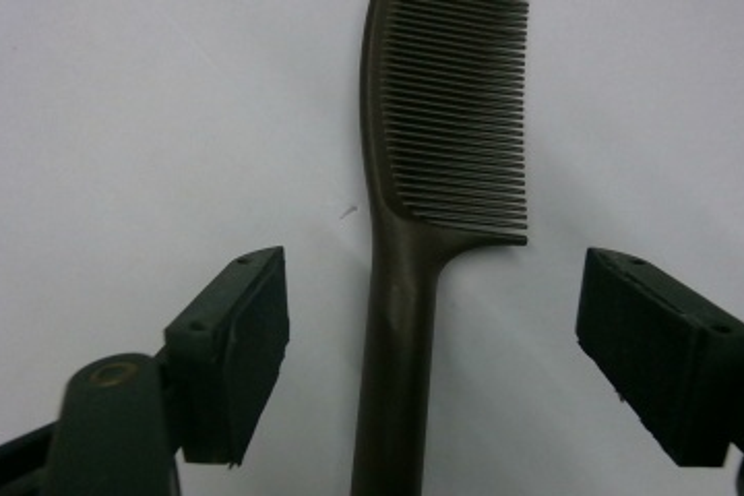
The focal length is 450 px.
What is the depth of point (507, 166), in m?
0.140
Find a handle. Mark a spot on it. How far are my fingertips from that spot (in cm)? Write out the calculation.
Where the fingertips would meet: pixel (429, 273), depth: about 11.2 cm
Handle: pixel (393, 404), depth: about 12.0 cm
Ahead = object depth - fingertip depth = 12.0 - 11.2 = 0.8 cm
Right of the fingertips: about -0.9 cm
Down from the fingertips: about 3.5 cm
Straight-line distance = sqrt(ahead^2 + right^2 + down^2) = sqrt(0.8^2 + (-0.9)^2 + 3.5^2) = 3.7 cm
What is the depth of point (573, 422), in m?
0.134
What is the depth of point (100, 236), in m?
0.132
